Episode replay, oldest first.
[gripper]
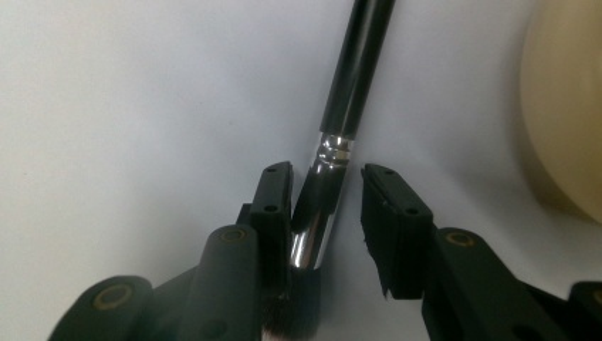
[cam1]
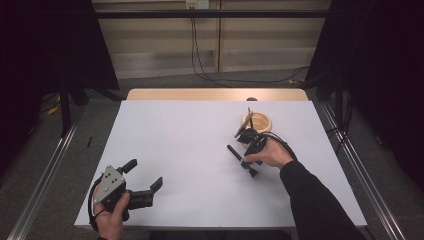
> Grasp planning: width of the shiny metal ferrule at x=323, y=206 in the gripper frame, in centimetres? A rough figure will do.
approximately 1 cm
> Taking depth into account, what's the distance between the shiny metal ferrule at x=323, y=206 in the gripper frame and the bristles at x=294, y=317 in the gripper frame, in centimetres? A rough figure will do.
approximately 3 cm
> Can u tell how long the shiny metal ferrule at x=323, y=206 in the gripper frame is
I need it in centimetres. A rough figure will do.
approximately 4 cm
